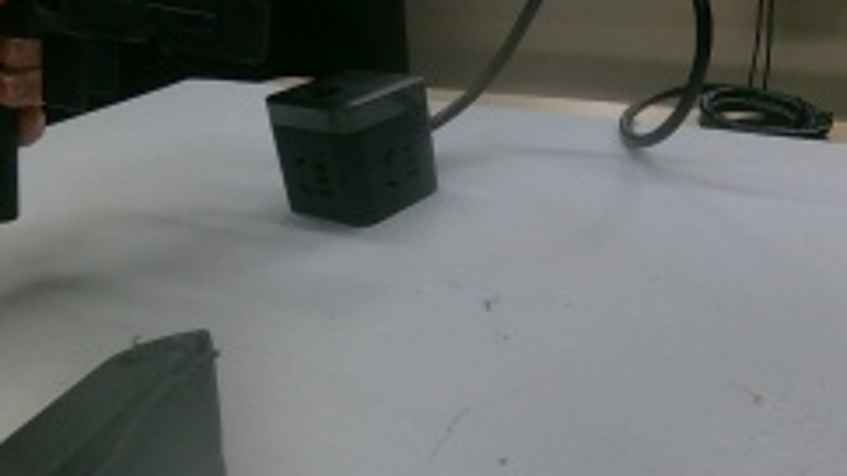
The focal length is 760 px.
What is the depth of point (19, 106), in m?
0.300
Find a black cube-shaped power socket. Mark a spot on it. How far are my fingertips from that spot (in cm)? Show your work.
Where the fingertips would meet: at (542, 358), depth ≈ 11.2 cm
Black cube-shaped power socket: at (351, 120), depth ≈ 33.1 cm
Forward = object depth - fingertip depth = 33.1 - 11.2 = 21.9 cm
Right of the fingertips ≈ -6.5 cm
Down from the fingertips ≈ -9.1 cm
Straight-line distance = √(forward² + right² + down²) = √(21.9² + (-6.5)² + (-9.1)²) = 24.6 cm
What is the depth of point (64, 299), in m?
0.318
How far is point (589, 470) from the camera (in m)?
0.203
